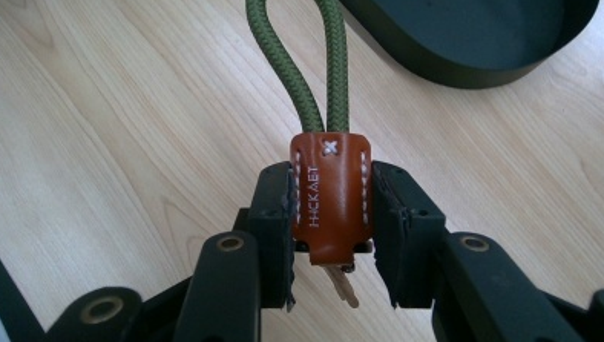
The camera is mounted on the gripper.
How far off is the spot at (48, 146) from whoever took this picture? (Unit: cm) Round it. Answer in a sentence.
Relative to the camera, the spot at (48, 146) sits at a depth of 22 cm.

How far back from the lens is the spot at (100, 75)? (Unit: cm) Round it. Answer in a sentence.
The range from the camera to the spot at (100, 75) is 23 cm.

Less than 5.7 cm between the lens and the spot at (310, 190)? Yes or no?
No

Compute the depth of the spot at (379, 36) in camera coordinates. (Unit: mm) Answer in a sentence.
Along the camera's viewing axis, the spot at (379, 36) is 233 mm out.

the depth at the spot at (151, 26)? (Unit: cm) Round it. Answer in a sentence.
The spot at (151, 26) has a depth from the camera of 24 cm.

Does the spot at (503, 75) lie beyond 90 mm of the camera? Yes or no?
Yes

